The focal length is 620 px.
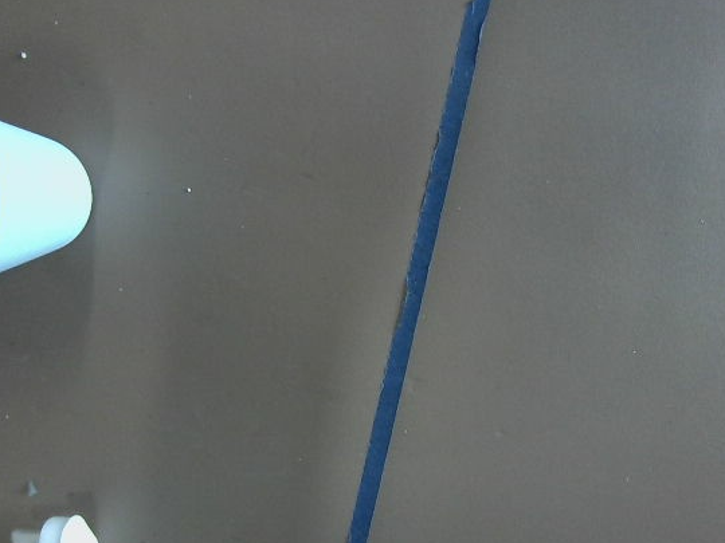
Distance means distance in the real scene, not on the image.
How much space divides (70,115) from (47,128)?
14mm

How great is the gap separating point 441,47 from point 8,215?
19.6 centimetres

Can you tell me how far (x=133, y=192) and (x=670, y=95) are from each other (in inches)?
10.24

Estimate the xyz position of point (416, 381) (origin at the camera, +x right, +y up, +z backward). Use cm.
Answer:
(2.7, -5.5, -30.8)

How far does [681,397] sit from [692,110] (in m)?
0.135

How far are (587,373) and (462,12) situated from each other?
181 millimetres

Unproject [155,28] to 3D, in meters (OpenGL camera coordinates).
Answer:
(-0.100, 0.118, -0.299)

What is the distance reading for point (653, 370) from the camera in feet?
0.965

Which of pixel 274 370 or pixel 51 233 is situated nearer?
pixel 51 233

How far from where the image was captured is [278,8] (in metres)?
0.292

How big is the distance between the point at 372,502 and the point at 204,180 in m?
0.183

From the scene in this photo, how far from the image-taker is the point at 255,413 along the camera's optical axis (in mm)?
318

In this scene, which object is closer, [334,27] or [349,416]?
[334,27]

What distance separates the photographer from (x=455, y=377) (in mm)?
305

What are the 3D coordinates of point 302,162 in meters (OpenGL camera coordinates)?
(-0.029, 0.053, -0.300)

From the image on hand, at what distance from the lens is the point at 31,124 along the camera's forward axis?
31.2cm

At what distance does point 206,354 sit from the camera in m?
0.317

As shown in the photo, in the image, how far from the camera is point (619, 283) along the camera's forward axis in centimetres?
29.1

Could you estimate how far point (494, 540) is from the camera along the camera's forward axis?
313 mm

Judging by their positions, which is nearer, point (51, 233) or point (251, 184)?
point (51, 233)

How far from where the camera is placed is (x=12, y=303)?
0.325 metres
